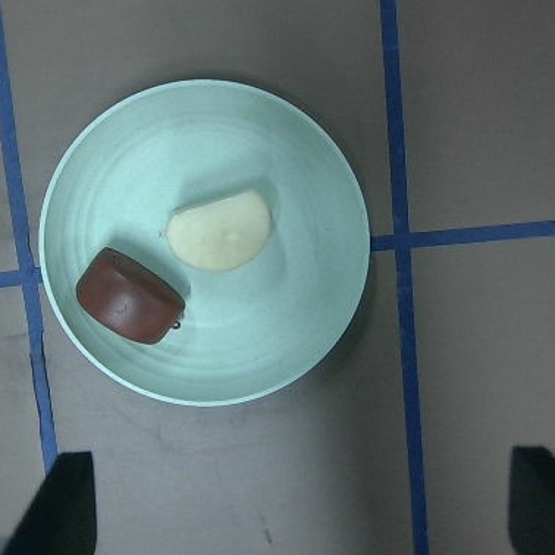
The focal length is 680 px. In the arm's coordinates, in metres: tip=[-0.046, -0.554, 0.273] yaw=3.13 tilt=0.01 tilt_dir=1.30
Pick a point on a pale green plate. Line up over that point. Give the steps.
Pale green plate: pixel (193, 141)
Spot straight below the gripper: (265, 260)
Error right in the image ≈ -0.045 m
Error up in the image ≈ 0.076 m
Image right, in the arm's axes = (cos(yaw), sin(yaw)) = (cos(3.13), sin(3.13)) = (-1.000, 0.012)
Image up, in the arm's axes = (-sin(yaw), cos(yaw)) = (-0.012, -1.000)
Move = error right * image right + error up * image up = -0.045 * (-1.000, 0.012) + 0.076 * (-0.012, -1.000) = (0.044, -0.077) m
Target = tip + move = (-0.046, -0.554) + (0.044, -0.077) = (-0.002, -0.631) m
Distance to move = sqrt(0.044^2 + (-0.077)^2) = 0.089 m
Lined up before moving (within 0.02 m)? 0.089 >= 0.02, so no
